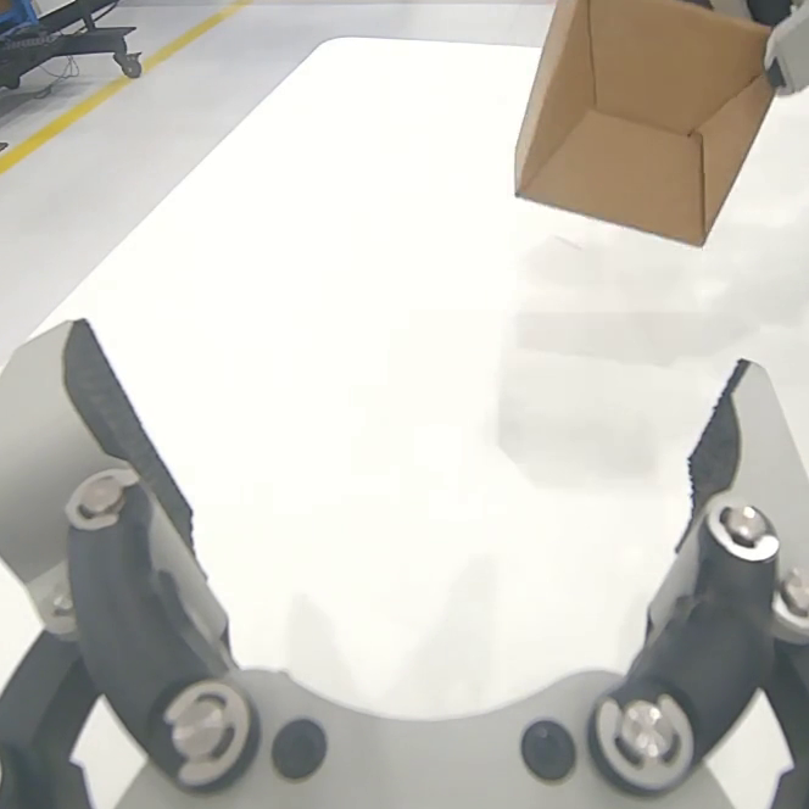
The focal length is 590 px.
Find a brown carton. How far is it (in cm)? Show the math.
Location: (650, 113)
Opposite edges: (615, 224), (678, 0)
Size in the image = √((678 − 615)² + (224 − 0)²) = 233 px
True size ≈ 8.0 cm
Distance from the camera = focal length × true size ÷ size in the image = 590 × 8.0 ÷ 233 = 20.3 cm
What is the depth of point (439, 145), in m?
0.471
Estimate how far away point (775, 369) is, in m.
0.295
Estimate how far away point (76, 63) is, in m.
2.459
